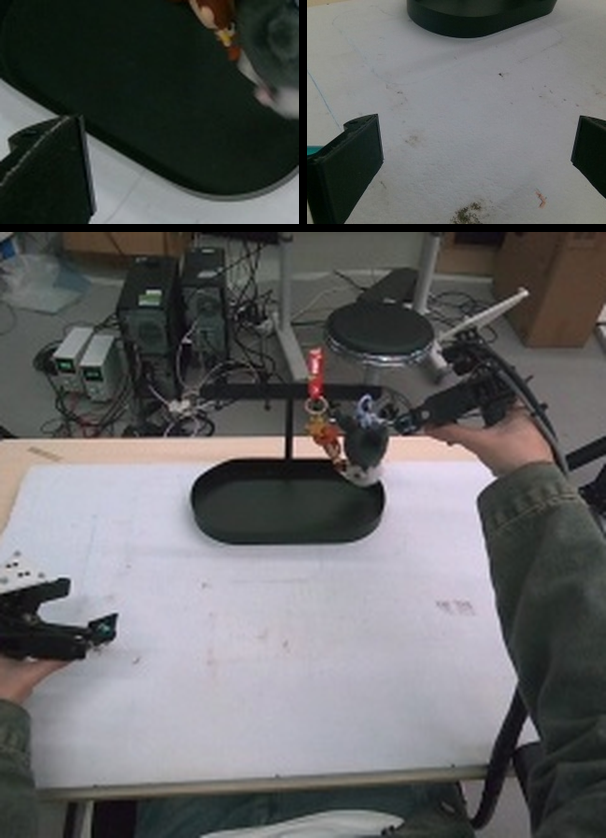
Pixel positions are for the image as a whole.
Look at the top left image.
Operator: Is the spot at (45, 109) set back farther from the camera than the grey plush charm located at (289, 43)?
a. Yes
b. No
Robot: a. Yes
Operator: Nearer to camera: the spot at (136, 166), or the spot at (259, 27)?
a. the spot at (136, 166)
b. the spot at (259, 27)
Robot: b. the spot at (259, 27)
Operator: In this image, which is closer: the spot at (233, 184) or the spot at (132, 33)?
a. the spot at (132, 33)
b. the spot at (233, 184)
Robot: b. the spot at (233, 184)
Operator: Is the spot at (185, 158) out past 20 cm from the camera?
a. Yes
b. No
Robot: a. Yes
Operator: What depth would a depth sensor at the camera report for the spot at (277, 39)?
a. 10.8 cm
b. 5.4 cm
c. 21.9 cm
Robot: c. 21.9 cm
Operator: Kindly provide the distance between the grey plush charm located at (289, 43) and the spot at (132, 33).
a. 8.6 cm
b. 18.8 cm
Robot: b. 18.8 cm
